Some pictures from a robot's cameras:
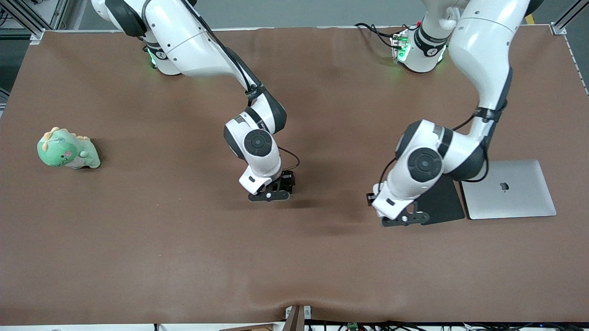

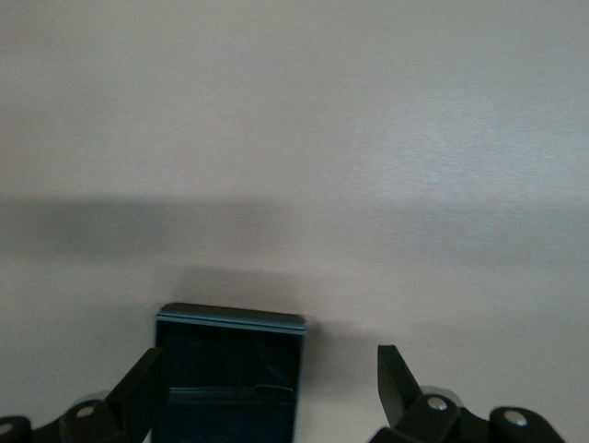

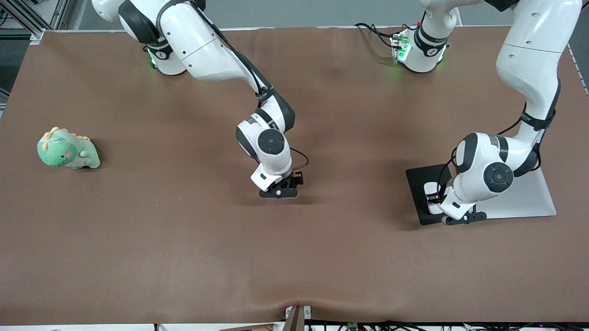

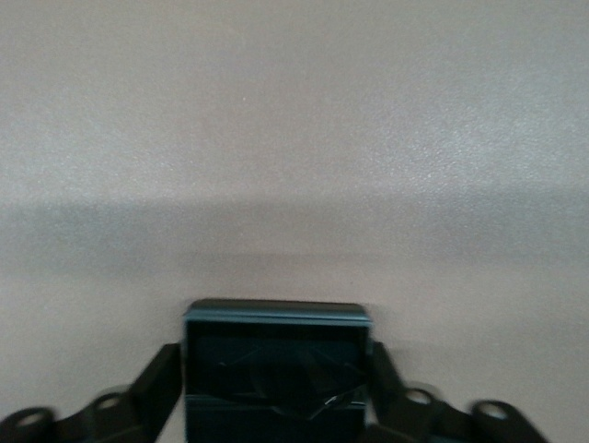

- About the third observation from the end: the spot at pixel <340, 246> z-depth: 17.7 centimetres.
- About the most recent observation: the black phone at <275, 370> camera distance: 13.6 centimetres.
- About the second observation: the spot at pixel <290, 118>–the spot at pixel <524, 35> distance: 11.8 centimetres.
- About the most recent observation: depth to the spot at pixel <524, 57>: 13.9 centimetres.
